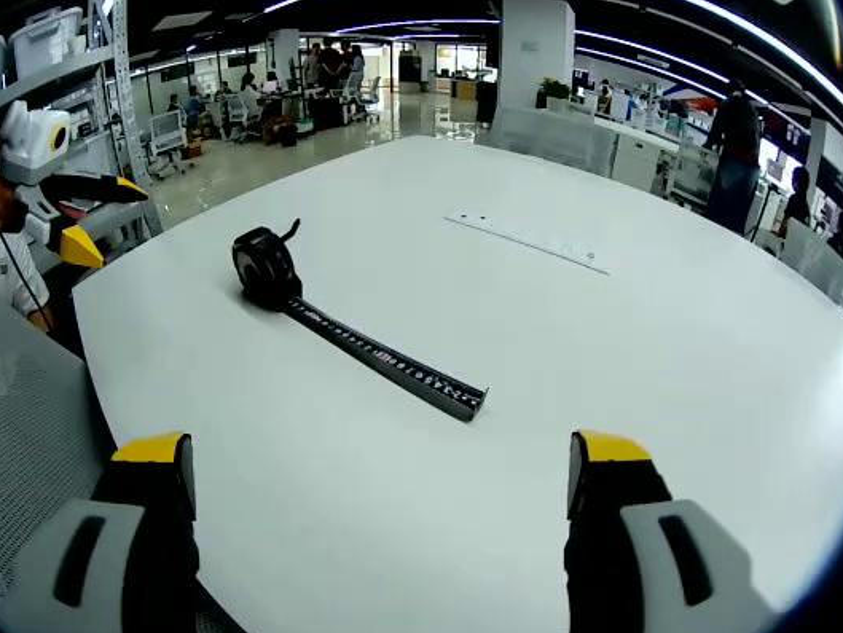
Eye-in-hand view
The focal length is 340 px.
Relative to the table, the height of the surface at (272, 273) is fifty millimetres.
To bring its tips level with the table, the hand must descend one hundred twenty-seven millimetres.
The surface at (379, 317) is zero millimetres above the table.
